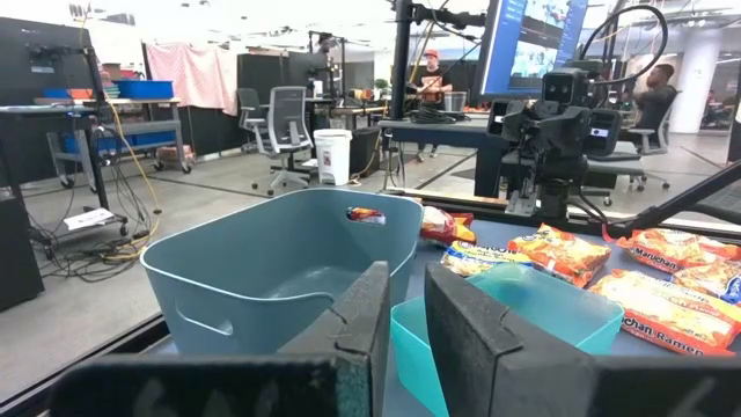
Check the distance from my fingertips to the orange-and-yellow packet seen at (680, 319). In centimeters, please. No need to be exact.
40 centimeters.
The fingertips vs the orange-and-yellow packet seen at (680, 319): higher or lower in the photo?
Higher.
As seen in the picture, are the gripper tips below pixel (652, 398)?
No.
